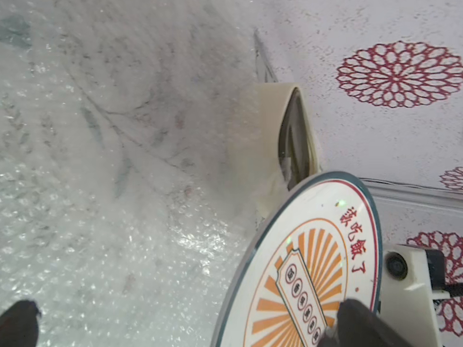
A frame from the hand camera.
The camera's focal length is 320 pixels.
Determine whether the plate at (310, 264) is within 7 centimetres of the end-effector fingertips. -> no
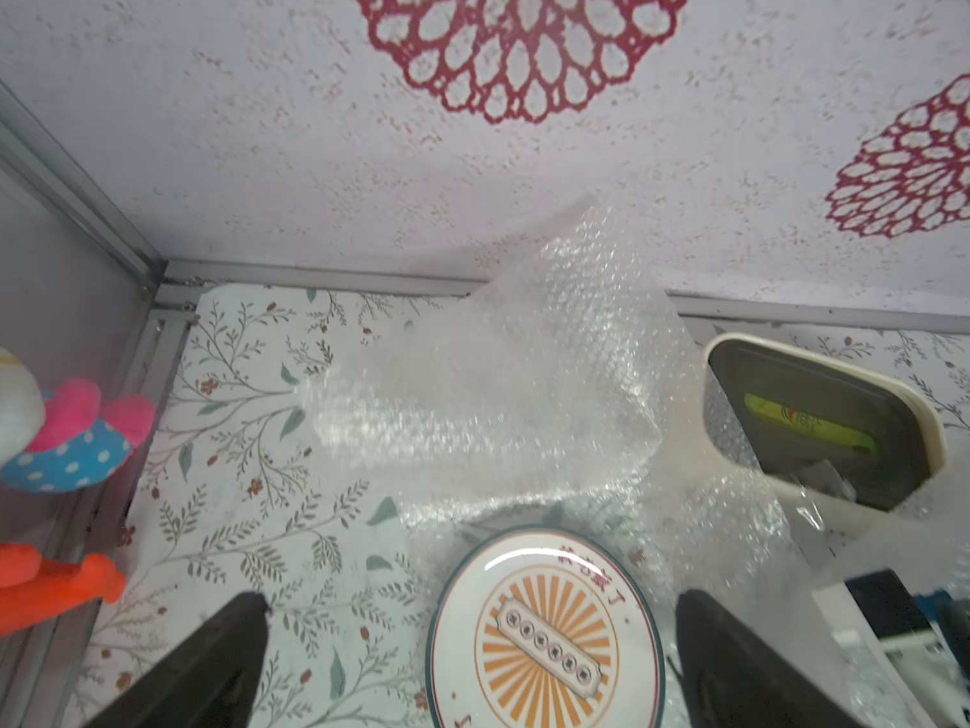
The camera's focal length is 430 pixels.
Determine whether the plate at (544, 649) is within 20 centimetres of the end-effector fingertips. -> no
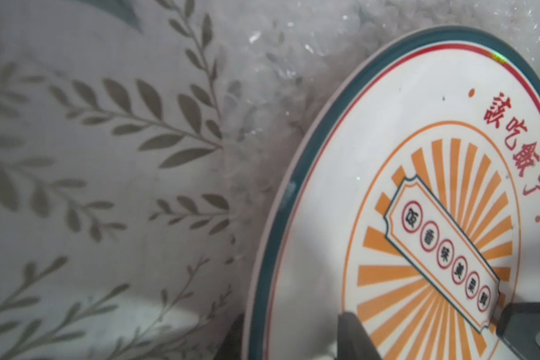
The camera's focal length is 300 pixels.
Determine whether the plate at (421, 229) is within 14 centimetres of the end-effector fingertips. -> yes
